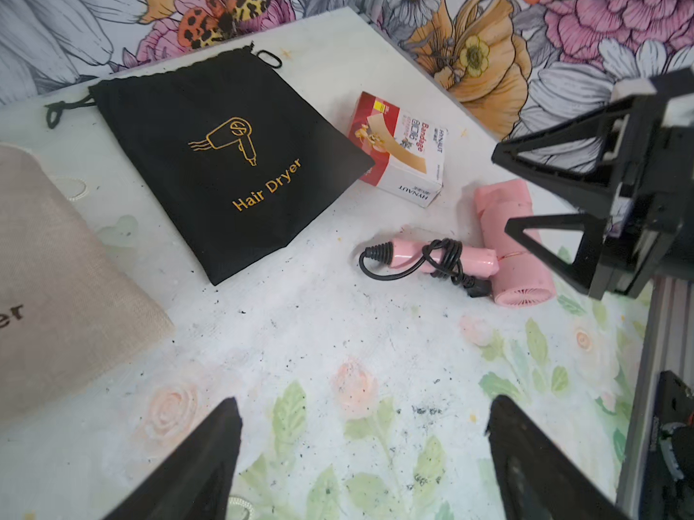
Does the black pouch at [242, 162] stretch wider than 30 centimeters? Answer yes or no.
no

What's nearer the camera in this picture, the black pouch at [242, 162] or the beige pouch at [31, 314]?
the beige pouch

